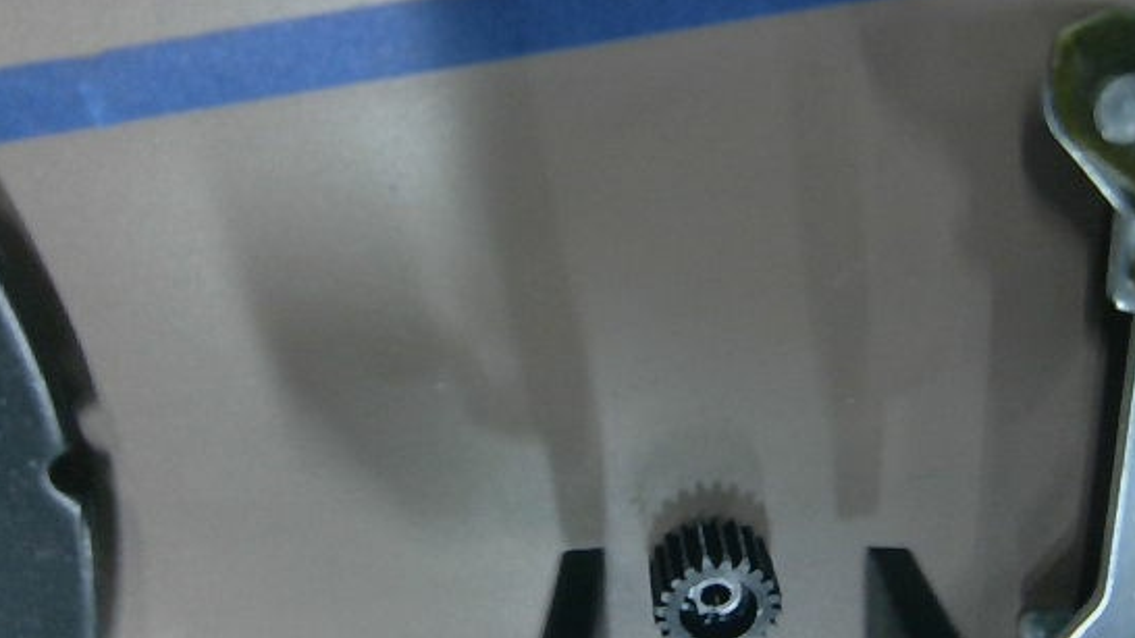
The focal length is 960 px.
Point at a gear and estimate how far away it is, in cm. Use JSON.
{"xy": [711, 572], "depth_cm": 16.0}
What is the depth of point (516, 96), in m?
0.14
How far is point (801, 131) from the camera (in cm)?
14.4
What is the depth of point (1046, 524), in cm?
17.4
